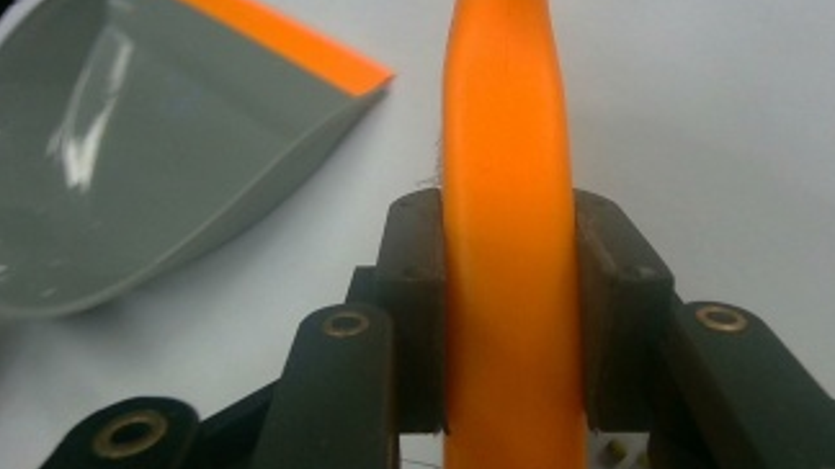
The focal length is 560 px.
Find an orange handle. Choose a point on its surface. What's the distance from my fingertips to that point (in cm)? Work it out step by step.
Where the fingertips would meet: pixel (502, 274), depth: about 11.2 cm
Orange handle: pixel (514, 444), depth: about 7.8 cm
Forward = object depth - fingertip depth = 7.8 - 11.2 = -3.4 cm
Right of the fingertips: about -0.1 cm
Down from the fingertips: about 2.2 cm
Total distance = sqrt(forward^2 + right^2 + down^2) = sqrt((-3.4)^2 + (-0.1)^2 + 2.2^2) = 4.1 cm
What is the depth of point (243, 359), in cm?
19.0
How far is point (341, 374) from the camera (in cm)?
6.3
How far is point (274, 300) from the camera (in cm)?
19.3
